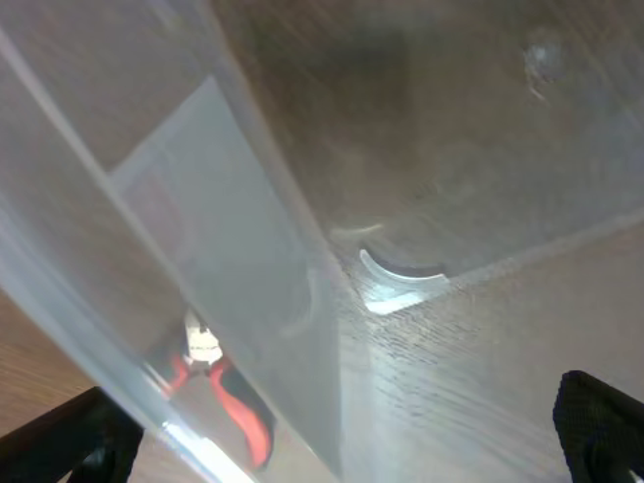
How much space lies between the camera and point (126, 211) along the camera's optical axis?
0.154 meters

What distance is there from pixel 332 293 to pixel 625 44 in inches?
5.26

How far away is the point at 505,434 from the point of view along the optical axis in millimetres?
235

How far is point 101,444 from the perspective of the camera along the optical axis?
0.083m

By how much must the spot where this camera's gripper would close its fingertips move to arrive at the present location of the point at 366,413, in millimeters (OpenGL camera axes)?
(17, -53, -123)

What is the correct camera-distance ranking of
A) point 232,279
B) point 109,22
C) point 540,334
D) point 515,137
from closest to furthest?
point 109,22
point 515,137
point 232,279
point 540,334

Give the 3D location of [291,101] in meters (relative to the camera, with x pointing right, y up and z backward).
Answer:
(-0.009, 0.044, -0.138)

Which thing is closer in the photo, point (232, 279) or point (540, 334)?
point (232, 279)

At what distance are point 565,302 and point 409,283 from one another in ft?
0.244

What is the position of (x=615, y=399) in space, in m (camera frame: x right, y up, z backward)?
(0.052, -0.028, -0.074)

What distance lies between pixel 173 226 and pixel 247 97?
5.3 centimetres

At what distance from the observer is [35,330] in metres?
0.179

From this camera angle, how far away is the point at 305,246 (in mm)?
165

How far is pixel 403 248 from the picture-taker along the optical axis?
0.551 feet

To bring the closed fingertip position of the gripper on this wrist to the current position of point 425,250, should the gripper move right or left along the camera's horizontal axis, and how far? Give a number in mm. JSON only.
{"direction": "right", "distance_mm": 35}

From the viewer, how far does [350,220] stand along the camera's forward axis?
161 millimetres

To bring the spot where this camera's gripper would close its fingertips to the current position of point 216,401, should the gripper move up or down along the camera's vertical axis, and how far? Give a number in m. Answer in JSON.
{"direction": "down", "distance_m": 0.041}

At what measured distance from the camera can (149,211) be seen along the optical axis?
0.154 meters

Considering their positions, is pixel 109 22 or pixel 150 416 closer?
pixel 109 22

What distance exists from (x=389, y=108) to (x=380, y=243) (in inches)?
2.02

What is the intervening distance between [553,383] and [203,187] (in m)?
0.195

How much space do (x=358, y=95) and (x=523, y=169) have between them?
6.7cm

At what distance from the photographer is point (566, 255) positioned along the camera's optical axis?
0.174m

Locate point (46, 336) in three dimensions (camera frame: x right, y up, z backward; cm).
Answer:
(-11.0, -3.8, -18.1)

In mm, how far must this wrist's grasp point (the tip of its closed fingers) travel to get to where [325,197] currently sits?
78

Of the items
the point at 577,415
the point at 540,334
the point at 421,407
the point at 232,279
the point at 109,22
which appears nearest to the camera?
the point at 577,415

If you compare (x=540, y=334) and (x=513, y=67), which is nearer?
(x=513, y=67)
